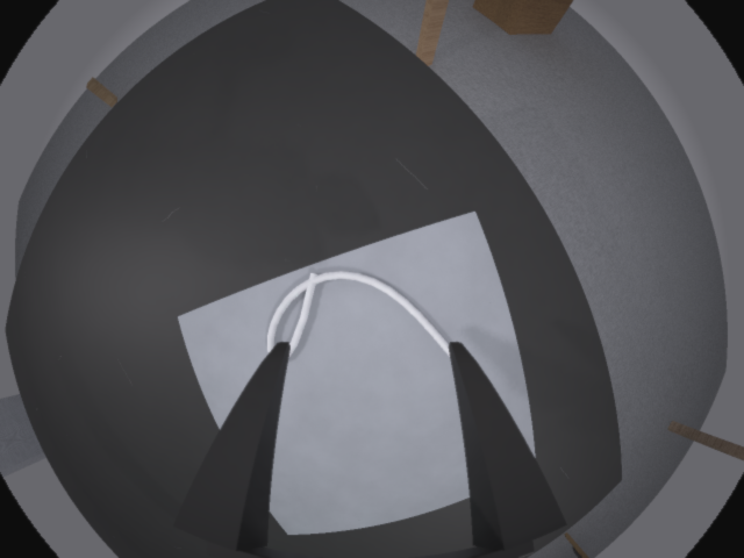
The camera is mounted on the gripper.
the point at (498, 338) left-right offset from the jaws: right by 10.6 centimeters
L/R offset from the gripper to the point at (501, 386): right by 11.3 centimeters
side shift to align with the point at (357, 283): left by 0.9 centimeters
